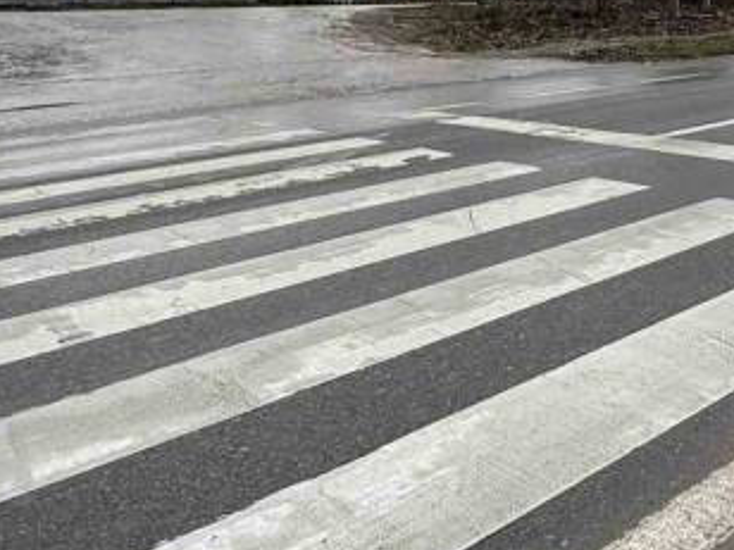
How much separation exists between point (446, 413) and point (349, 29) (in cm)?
2247

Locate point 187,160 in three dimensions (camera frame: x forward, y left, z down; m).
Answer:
(8.34, 1.47, -1.04)

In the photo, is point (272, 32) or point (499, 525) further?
point (272, 32)

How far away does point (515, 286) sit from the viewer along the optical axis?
4243 millimetres

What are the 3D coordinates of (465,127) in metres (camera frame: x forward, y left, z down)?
(9.18, -1.07, -1.55)

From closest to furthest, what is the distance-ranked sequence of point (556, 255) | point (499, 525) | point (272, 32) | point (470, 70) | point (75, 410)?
1. point (499, 525)
2. point (75, 410)
3. point (556, 255)
4. point (470, 70)
5. point (272, 32)

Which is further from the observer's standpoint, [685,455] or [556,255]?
[556,255]

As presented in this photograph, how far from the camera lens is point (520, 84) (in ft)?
43.8

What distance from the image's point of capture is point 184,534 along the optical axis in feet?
8.85

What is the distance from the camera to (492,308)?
4.02m

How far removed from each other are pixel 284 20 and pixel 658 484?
26.1m

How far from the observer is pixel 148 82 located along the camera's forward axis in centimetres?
1597

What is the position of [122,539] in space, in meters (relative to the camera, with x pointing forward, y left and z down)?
(2.73, 0.61, 0.70)

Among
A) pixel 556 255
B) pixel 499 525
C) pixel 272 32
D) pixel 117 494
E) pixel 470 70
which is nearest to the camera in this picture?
pixel 499 525

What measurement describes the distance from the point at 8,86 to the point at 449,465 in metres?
14.9

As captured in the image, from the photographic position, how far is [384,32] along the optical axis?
943 inches

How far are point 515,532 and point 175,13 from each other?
2853 centimetres

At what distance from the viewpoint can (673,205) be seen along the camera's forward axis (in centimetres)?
540

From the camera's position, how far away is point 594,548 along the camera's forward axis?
7.72 ft

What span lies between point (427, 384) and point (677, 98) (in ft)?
27.6

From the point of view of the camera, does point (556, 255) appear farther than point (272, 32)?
No

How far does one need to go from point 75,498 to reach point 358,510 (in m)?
0.86

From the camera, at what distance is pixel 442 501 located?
266cm
